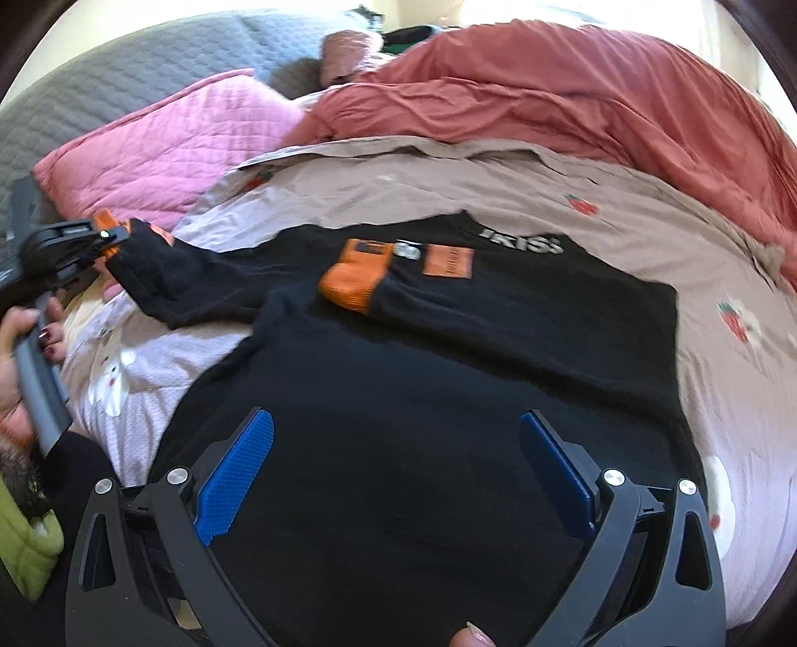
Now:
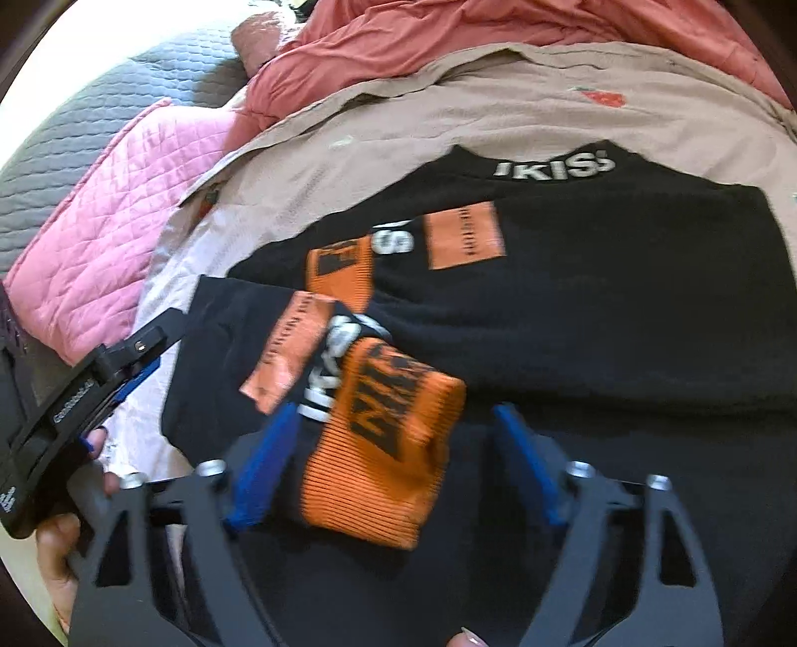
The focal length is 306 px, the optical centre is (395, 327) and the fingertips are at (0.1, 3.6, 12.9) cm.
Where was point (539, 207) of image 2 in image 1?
[501, 260]
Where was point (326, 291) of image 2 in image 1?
[358, 262]
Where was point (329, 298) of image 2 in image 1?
[361, 265]
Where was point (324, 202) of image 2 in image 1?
[362, 215]
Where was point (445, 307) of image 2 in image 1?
[425, 291]
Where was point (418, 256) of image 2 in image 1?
[418, 264]
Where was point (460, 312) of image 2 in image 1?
[434, 296]
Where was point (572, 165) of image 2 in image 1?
[531, 243]
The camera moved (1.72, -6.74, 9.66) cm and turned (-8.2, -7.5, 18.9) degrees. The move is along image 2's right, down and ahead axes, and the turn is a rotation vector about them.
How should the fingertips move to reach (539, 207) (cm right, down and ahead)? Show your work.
In image 1: (501, 260)
Lens distortion: too large to triangulate
Estimated depth ≈ 16.0 cm
Right of the camera ≈ 8.7 cm
Down from the camera ≈ -7.3 cm
Offset = (right, down, depth) − fingertips = (8.7, -7.3, 16.0) − (0.1, 3.6, 12.9) = (8.6, -10.9, 3.1) cm
Would the fingertips close on that exact spot? no
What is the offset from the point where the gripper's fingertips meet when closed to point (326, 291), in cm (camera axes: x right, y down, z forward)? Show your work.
In image 1: (358, 262)
Lens distortion: small
With the camera's turn undone = (358, 262) rotated by (8.2, 7.5, -18.9) degrees = (370, 226)
Disparity in y = 226 − 291 = -65 px
Pixels from centre = 226 − 327 = -101 px
Depth = (focal length × move down − pixels from centre × move ahead) ÷ disparity = (306 × (-6.74) − (-101) × 9.66) ÷ (-65) = (-2062.44 − (-975.66)) ÷ (-65) = -1086.78 ÷ (-65) = 16.7 cm
Right of the camera ≈ -3.9 cm
Down from the camera ≈ -2.0 cm
Offset = (right, down, depth) − fingertips = (-3.9, -2.0, 16.7) − (0.1, 3.6, 12.9) = (-4.0, -5.6, 3.8) cm
Would the fingertips close on that exact spot? no
